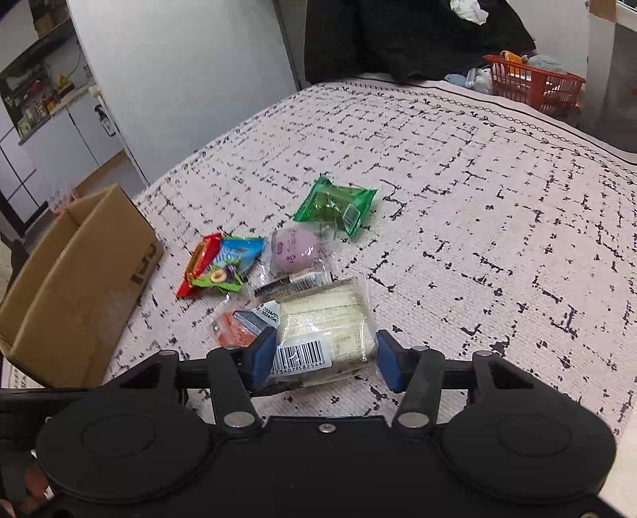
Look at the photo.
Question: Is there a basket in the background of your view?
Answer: Yes, there is a reddish-orange basket at the back on the right.

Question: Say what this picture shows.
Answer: It shows a gripper facing a small cluster of wrapped snacks on a black-and-white patterned cover, with an open cardboard box beside them.

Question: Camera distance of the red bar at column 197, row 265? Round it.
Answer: 25 cm

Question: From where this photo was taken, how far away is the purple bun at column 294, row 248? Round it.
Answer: 22 cm

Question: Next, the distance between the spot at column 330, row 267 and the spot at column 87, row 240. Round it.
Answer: 22 cm

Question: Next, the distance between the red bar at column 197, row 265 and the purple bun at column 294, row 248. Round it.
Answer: 10 cm

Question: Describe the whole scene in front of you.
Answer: A group of packaged snacks, including small colourful packets and clear-wrapped items with barcode labels, lies on a white cover with a broken black pattern. An open cardboard box stands to the left, and the black gripper with blue tips fills the bottom of the view. Behind are a kitchen area on the left, a dark cloth and a reddish basket.

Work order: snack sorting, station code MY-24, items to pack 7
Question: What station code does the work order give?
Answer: MY-24

